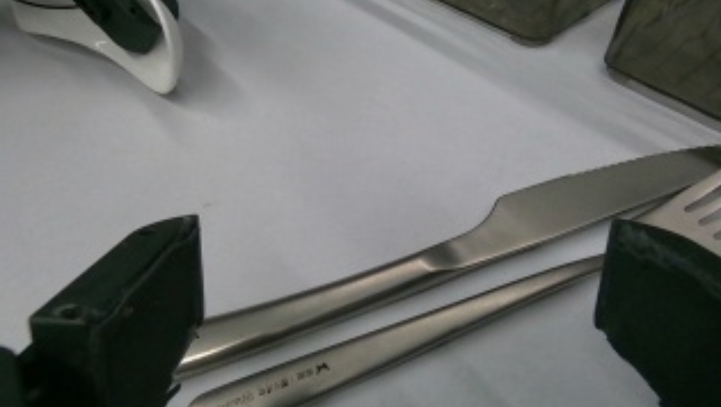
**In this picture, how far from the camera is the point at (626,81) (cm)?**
Approximately 20.0 centimeters

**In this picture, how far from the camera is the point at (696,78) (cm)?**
Approximately 18.0 centimeters

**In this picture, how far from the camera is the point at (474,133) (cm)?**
Approximately 18.8 centimeters

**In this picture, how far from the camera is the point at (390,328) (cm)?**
Approximately 13.7 centimeters

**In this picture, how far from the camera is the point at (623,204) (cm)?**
Approximately 15.7 centimeters

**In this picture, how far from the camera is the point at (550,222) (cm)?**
Approximately 15.4 centimeters

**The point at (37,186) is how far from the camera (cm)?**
Approximately 18.6 centimeters

